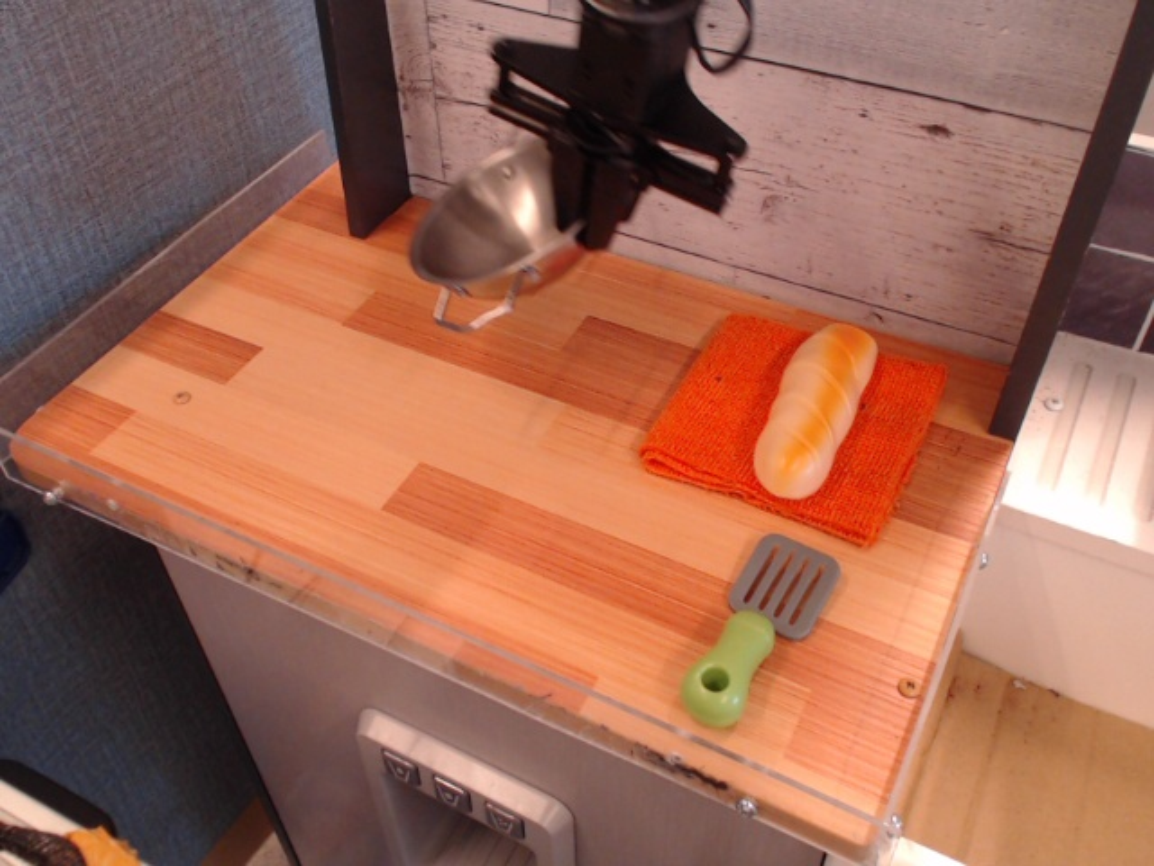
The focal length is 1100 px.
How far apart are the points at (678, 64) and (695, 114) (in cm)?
2.1
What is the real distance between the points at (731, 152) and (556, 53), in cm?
7.7
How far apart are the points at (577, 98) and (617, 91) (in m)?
0.017
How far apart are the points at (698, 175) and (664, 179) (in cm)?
1.3
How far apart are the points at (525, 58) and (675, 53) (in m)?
0.055
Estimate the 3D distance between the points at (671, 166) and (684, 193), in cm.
1.1
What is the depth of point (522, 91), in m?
0.421
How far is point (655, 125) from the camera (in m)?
0.392
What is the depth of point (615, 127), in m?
0.393
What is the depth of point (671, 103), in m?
0.400
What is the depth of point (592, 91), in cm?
38.8
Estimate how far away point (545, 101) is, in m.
0.419
